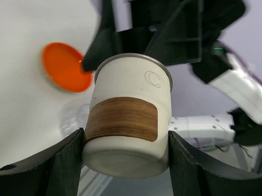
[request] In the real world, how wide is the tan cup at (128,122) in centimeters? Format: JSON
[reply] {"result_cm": 6.3}
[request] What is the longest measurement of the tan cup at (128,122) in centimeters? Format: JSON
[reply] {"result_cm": 9.7}
